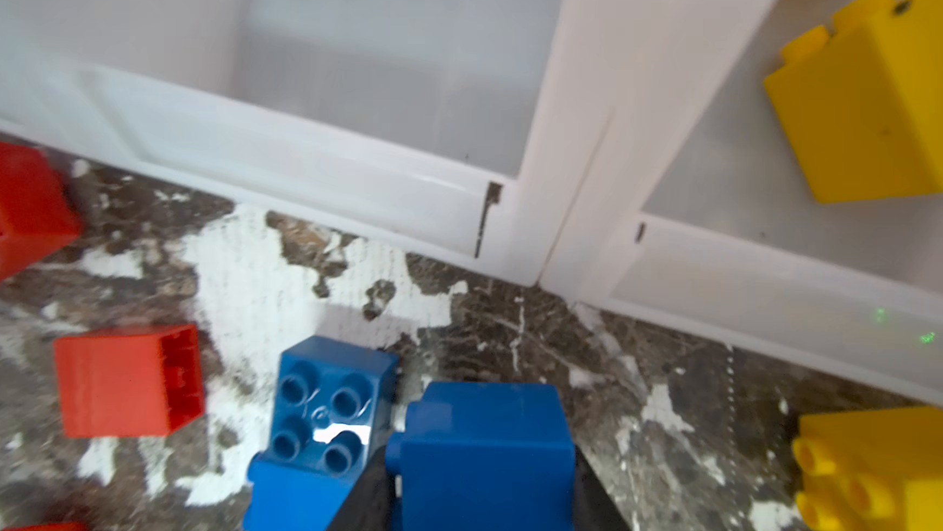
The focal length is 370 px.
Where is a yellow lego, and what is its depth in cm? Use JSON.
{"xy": [885, 91], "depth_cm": 7.9}
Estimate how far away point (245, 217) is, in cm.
12.8
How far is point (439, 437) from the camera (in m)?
0.084
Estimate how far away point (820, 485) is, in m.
0.109
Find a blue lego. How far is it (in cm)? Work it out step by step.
Pixel: (482, 454)
Edge pixels: (401, 483), (574, 484)
Size in the image = √((574 − 401)² + (484 − 483)²) = 173 px
True size ≈ 3.8 cm
Distance from the camera = focal length × true size ÷ size in the image = 370 × 3.8 ÷ 173 = 8.1 cm
